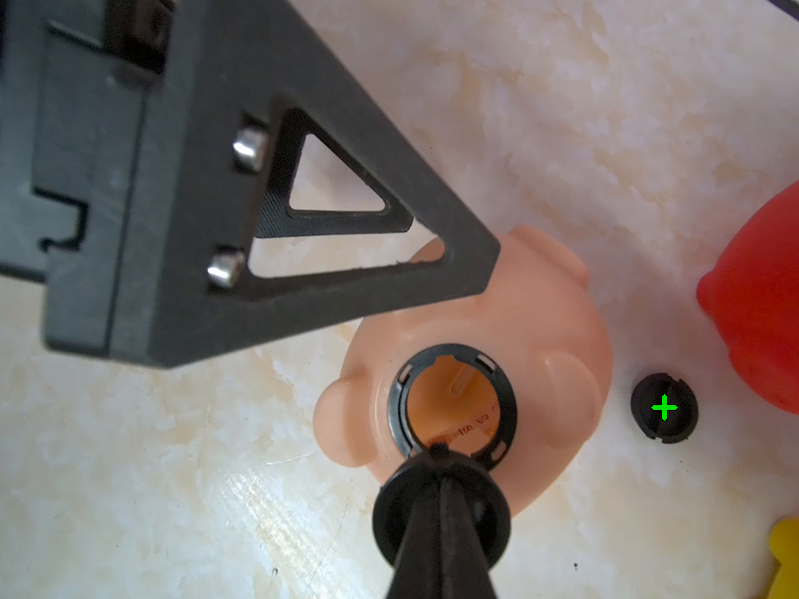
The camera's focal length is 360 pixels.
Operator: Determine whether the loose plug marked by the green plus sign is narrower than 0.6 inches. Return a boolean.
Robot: false
